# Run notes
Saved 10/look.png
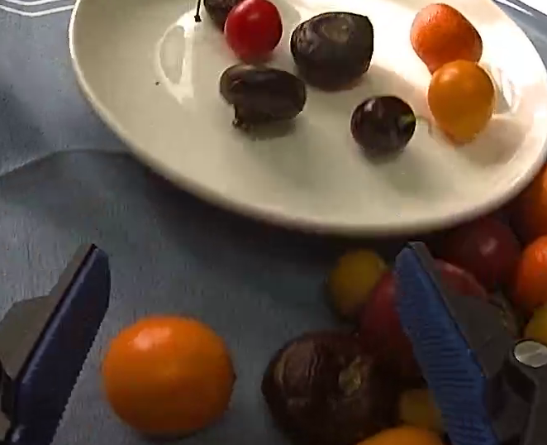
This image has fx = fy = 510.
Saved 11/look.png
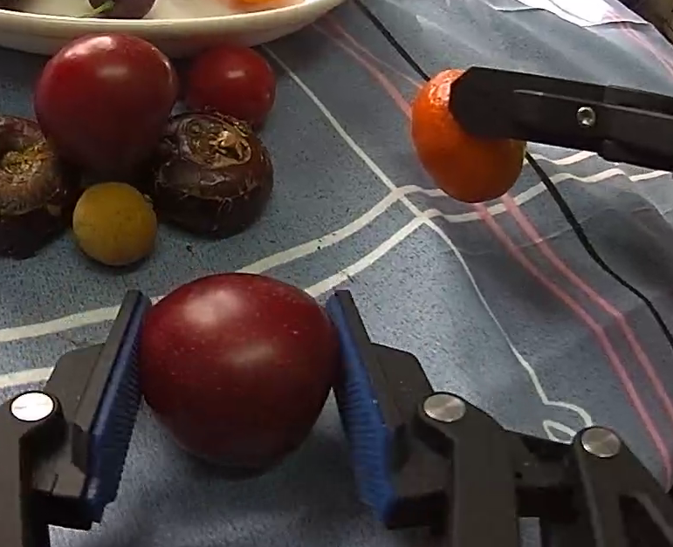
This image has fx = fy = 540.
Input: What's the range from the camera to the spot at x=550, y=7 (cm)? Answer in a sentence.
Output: The spot at x=550, y=7 has a depth from the camera of 38.3 centimeters.
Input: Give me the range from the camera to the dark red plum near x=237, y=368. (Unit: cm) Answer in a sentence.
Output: The z-distance from the camera to the dark red plum near x=237, y=368 is 9.3 centimeters.
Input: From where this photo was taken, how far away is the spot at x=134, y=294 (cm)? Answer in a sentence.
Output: The spot at x=134, y=294 appears at a camera distance of 11.0 centimeters.
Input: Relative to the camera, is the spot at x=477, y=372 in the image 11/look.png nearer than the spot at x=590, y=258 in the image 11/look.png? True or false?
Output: true
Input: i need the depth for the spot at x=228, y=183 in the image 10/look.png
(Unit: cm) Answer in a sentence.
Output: Looking through the camera, the spot at x=228, y=183 in the image 10/look.png is about 20.6 centimeters away.
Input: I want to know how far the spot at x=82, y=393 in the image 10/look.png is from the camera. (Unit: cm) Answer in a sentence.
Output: The spot at x=82, y=393 in the image 10/look.png sits 15.9 centimeters from the camera.
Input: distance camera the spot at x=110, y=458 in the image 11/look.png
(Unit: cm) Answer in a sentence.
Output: The spot at x=110, y=458 in the image 11/look.png lies at roughly 7.7 centimeters from the camera.
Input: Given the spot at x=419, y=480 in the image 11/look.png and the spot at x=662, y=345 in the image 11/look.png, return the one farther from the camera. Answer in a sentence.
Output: Of the pair the spot at x=419, y=480 in the image 11/look.png and the spot at x=662, y=345 in the image 11/look.png, the one farther out is the spot at x=662, y=345 in the image 11/look.png.
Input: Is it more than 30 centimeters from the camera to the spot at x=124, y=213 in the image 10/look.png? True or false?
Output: false
